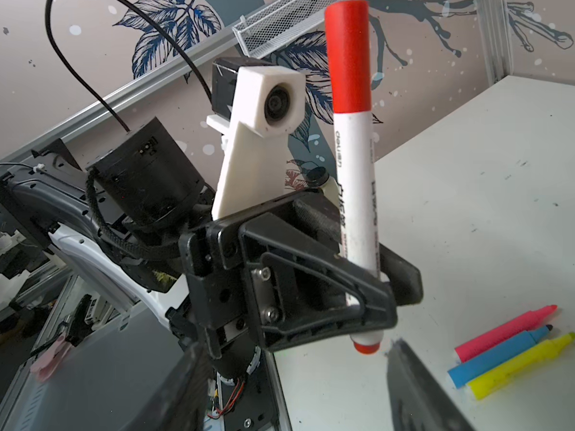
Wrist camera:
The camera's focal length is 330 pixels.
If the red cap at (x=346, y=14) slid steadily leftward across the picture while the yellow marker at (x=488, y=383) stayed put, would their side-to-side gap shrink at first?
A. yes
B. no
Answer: B
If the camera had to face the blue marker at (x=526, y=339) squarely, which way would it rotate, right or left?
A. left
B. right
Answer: B
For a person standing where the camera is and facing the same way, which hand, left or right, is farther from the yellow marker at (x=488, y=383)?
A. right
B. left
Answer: B
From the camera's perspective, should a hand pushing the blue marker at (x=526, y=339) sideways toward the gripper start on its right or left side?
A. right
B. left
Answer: A
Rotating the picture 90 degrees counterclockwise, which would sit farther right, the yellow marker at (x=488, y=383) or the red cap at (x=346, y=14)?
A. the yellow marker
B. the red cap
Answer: A
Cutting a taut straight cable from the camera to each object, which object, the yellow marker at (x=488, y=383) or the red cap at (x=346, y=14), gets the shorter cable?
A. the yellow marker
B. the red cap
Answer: B
